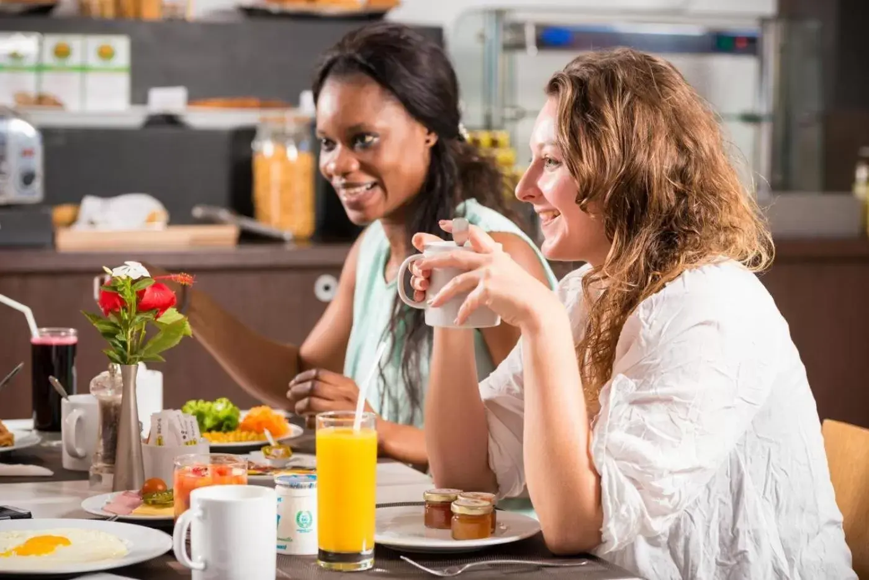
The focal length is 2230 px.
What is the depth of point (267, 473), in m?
2.784
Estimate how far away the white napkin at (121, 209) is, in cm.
546.2
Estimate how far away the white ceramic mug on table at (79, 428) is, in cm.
277.4
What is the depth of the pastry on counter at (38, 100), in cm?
554.2
